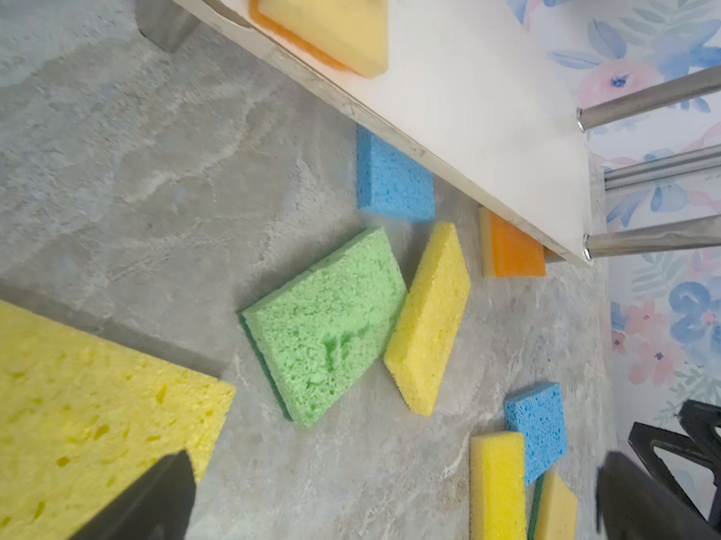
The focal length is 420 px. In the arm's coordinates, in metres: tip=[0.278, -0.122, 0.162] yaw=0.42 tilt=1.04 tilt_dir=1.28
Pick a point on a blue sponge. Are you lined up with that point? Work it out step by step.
Blue sponge: pixel (531, 410)
Where the gripper would land if lowered vertically: (155, 416)
Error right in the image ≈ 0.376 m
Error up in the image ≈ -0.035 m
Image right, in the arm's axes = (cos(yaw), sin(yaw)) = (cos(0.42), sin(0.42)) = (0.913, 0.408)
Image up, in the arm's axes = (-sin(yaw), cos(yaw)) = (-0.408, 0.913)
Move = error right * image right + error up * image up = 0.376 * (0.913, 0.408) + (-0.035) * (-0.408, 0.913) = (0.358, 0.121) m
New position = tip + move = (0.278, -0.122) + (0.358, 0.121) = (0.636, -0.001) m
Distance to move = sqrt(0.358^2 + 0.121^2) = 0.378 m
Lined up (within 0.02 m)? 0.378 >= 0.02, so no
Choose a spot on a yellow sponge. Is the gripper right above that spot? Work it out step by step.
Yellow sponge: pixel (498, 452)
Where the gripper would land if lowered vertically: (155, 416)
Error right in the image ≈ 0.294 m
Error up in the image ≈ -0.060 m
Image right, in the arm's axes = (cos(yaw), sin(yaw)) = (cos(0.42), sin(0.42)) = (0.913, 0.408)
Image up, in the arm's axes = (-sin(yaw), cos(yaw)) = (-0.408, 0.913)
Move = error right * image right + error up * image up = 0.294 * (0.913, 0.408) + (-0.060) * (-0.408, 0.913) = (0.293, 0.065) m
New position = tip + move = (0.278, -0.122) + (0.293, 0.065) = (0.571, -0.057) m
Distance to move = sqrt(0.293^2 + 0.065^2) = 0.300 m
Lined up (within 0.02 m)? 0.300 >= 0.02, so no
